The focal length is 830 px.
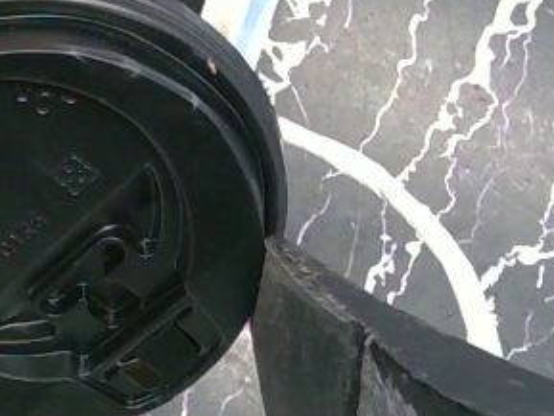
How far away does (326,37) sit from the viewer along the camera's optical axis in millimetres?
464

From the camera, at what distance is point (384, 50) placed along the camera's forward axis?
465 millimetres

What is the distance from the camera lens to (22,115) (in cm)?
12.5

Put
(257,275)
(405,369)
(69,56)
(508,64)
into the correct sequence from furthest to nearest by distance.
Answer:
1. (508,64)
2. (257,275)
3. (69,56)
4. (405,369)

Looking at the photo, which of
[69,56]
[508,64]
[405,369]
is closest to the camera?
[405,369]

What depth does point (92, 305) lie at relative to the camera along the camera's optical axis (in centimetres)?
14.5

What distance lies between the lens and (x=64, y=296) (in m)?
0.144

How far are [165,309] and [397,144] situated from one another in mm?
337

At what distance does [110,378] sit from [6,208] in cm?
3.9

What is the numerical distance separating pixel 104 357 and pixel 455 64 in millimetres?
354

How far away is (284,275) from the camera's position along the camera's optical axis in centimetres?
13.0

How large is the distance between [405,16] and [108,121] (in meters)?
0.359

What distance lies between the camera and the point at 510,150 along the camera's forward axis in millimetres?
469

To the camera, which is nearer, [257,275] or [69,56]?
[69,56]

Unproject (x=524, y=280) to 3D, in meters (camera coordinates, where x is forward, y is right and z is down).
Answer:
(0.476, 0.123, 0.037)

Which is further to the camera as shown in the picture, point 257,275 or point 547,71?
point 547,71

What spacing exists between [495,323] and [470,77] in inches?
5.07

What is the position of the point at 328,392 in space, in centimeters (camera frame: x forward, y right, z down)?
(11.1, 0.6, 2.3)

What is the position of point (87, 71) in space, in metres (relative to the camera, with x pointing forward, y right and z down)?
(0.121, -0.028, -0.020)

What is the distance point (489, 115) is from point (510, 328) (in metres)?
0.112

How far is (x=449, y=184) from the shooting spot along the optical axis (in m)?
0.471

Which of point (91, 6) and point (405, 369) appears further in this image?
point (91, 6)

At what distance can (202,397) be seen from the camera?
1.582ft
